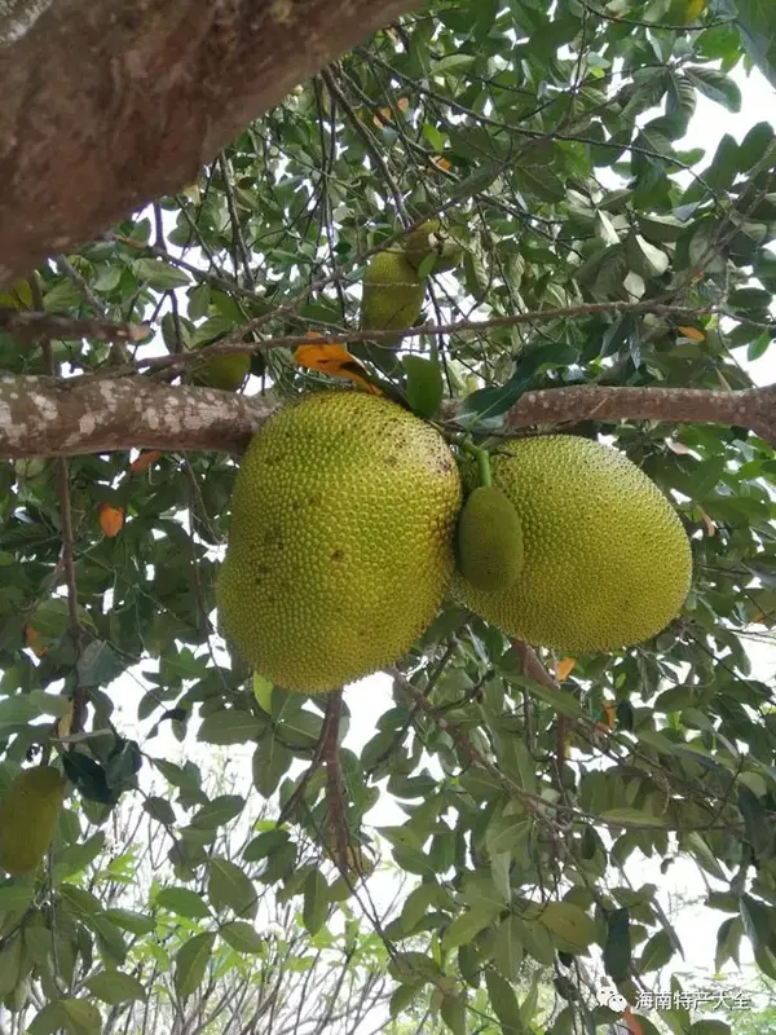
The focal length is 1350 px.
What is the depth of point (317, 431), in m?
1.671
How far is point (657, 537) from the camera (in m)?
1.805
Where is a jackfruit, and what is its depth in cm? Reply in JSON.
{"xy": [338, 538], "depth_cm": 162.1}
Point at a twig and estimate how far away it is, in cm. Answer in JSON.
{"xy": [410, 331], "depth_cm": 145.6}
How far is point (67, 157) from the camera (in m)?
1.043
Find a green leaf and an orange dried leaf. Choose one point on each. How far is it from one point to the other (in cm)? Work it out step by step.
Green leaf: at (517, 379), depth ≈ 163.9 cm
Orange dried leaf: at (334, 364), depth ≈ 172.0 cm
Difference in the image plane ≈ 22.8 cm
Depth difference = 172.0 - 163.9 = 8.1 cm
Total distance = √(difference in the image plane² + depth difference²) = √(22.8² + 8.1²) = 24.2 cm
